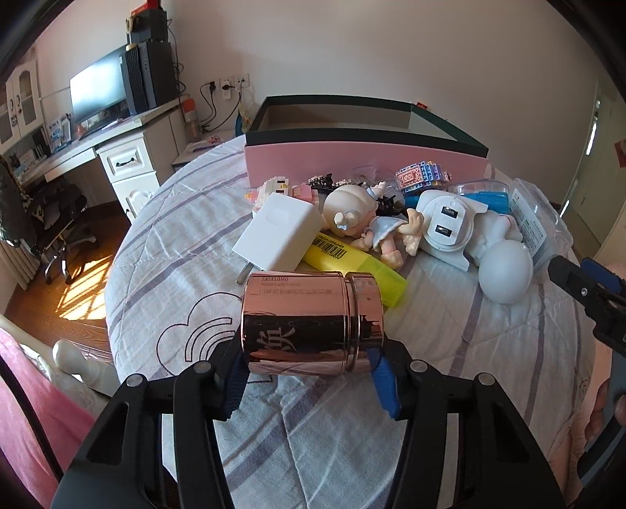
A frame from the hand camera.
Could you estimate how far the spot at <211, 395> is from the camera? About 2.6 inches.
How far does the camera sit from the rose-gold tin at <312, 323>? Depth: 3.1 inches.
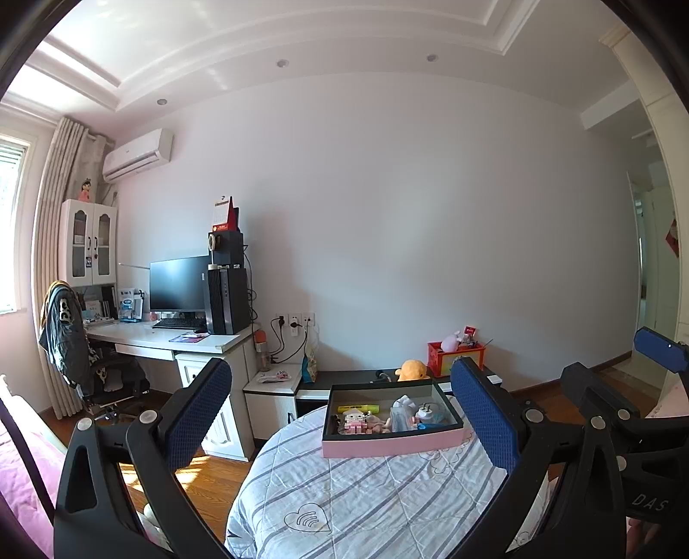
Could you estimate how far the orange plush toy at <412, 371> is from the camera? About 53.6 inches.
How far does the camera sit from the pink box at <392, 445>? Depth: 17.0 inches.
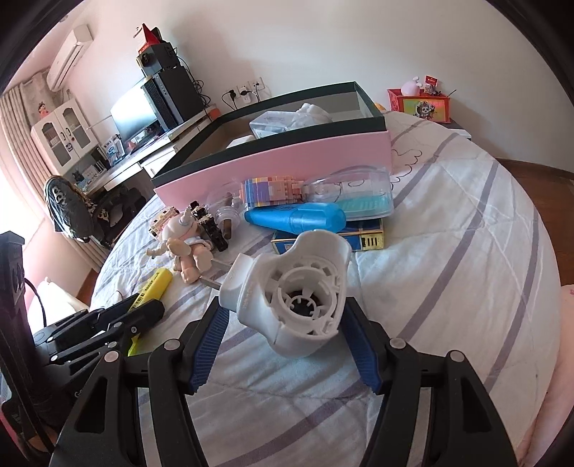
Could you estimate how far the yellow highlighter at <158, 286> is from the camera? About 6.7 inches.
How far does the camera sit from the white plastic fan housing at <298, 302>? Depth: 3.6 inches.
